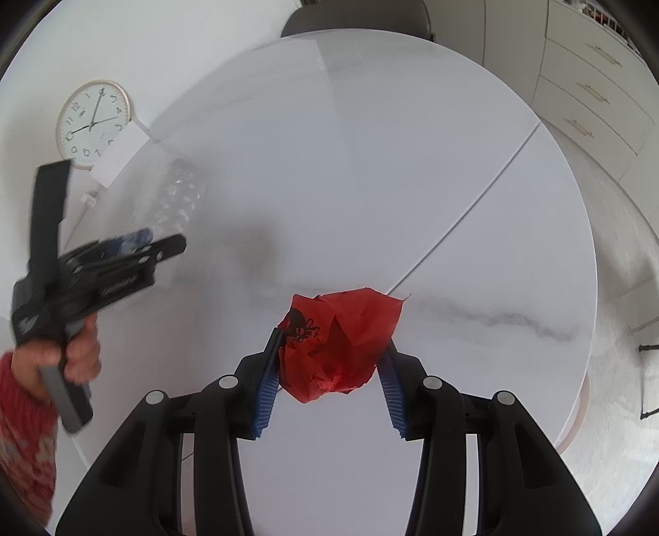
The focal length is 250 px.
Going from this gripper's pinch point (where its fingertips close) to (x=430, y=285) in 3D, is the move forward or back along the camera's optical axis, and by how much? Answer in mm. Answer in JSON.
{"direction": "forward", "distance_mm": 71}

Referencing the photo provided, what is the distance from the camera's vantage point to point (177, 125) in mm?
453

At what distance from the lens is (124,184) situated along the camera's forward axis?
0.447 m

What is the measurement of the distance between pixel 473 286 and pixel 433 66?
15.21 inches

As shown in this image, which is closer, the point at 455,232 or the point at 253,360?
the point at 253,360

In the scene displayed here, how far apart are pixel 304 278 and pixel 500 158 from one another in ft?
0.837

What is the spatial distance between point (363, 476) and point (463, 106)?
43.4cm

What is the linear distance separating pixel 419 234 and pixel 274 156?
8.20 inches

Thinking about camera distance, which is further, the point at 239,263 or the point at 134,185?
the point at 134,185

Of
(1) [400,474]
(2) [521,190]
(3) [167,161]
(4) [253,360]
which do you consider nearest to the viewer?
(4) [253,360]

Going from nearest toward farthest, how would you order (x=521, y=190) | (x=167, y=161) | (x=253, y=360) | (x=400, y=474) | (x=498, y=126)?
(x=253, y=360), (x=400, y=474), (x=521, y=190), (x=498, y=126), (x=167, y=161)

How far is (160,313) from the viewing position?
268mm

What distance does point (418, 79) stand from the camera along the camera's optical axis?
296mm

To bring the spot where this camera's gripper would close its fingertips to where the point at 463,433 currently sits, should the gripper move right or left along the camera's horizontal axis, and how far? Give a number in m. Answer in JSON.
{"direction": "right", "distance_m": 0.035}

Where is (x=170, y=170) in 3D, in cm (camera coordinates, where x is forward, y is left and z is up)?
(37.7, 29.3, 18.7)

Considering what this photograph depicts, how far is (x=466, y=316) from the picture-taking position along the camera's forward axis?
7.21 inches

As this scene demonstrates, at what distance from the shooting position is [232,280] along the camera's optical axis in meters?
0.253

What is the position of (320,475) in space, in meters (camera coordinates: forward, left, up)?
(0.167, 0.007, -0.175)

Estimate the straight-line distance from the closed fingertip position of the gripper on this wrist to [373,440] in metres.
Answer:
0.112

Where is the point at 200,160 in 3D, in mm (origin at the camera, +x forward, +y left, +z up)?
(354, 213, 184)

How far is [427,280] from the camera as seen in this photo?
0.201 m

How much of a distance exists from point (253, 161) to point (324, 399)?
0.296 metres

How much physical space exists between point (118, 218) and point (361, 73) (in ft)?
1.811

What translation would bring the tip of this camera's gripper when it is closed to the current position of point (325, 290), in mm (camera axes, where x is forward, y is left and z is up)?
(93, 4, 20)

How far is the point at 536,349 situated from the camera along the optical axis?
0.155 meters

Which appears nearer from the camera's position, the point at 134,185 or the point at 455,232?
the point at 455,232

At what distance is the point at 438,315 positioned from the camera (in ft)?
0.623
